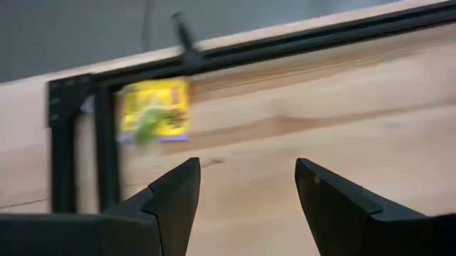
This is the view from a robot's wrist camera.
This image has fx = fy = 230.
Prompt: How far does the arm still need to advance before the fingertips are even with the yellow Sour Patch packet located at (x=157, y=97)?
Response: Looks like 7.0 in.

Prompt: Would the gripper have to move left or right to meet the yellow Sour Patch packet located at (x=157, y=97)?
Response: Left, no doubt.

